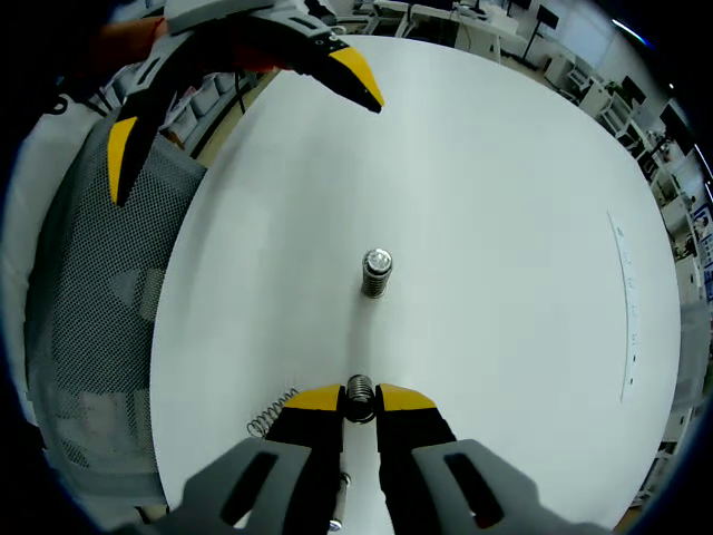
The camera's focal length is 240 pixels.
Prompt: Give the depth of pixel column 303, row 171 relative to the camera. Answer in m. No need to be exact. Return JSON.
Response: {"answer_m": 0.21}

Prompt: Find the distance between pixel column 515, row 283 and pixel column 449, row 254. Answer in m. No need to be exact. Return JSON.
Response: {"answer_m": 0.07}

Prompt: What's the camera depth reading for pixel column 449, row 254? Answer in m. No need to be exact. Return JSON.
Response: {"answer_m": 0.18}

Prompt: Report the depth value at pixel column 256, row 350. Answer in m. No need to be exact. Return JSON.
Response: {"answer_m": 0.16}

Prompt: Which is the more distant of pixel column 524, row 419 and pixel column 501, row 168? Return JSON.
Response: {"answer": "pixel column 501, row 168"}

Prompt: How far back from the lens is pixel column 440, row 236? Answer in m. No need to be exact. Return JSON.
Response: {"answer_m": 0.18}

